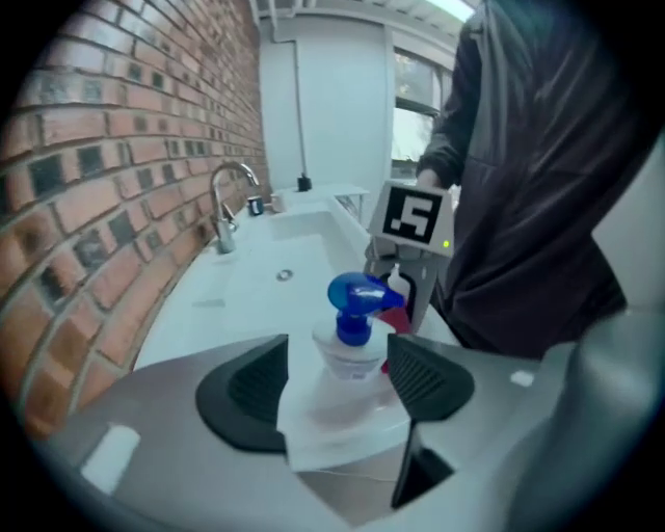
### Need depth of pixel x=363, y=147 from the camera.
Close to 148.1 centimeters.

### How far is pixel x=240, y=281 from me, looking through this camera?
Depth: 35.2 centimeters.

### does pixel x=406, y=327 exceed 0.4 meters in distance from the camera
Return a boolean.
false

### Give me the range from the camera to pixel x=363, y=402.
Its depth is about 16.2 centimeters.

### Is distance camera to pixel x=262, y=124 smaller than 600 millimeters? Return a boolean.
false

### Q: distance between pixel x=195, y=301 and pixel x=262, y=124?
roughly 168.6 centimeters

